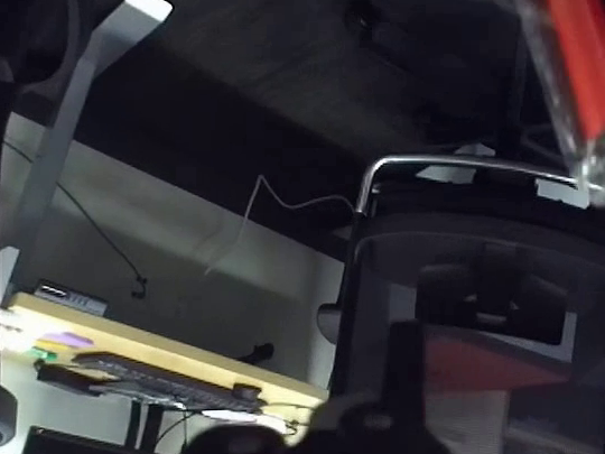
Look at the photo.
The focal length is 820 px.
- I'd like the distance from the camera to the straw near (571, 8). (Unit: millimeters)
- approx. 181 mm
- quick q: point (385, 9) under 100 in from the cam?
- yes
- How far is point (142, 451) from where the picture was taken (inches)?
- approx. 94.9 in
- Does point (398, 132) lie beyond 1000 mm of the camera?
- yes
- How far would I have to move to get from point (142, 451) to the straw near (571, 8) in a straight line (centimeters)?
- approx. 238.7 cm
